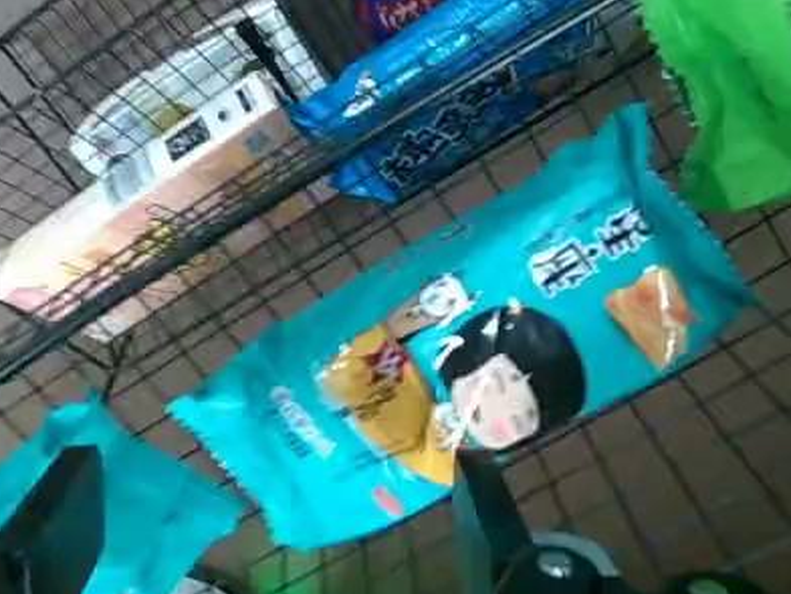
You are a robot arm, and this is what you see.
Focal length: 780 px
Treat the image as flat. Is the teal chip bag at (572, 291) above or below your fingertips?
above
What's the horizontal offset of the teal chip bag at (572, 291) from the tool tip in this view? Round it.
right: 0.06 m
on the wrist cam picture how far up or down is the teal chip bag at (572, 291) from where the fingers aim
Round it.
up: 0.03 m
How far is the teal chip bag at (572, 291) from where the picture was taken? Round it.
0.16 m
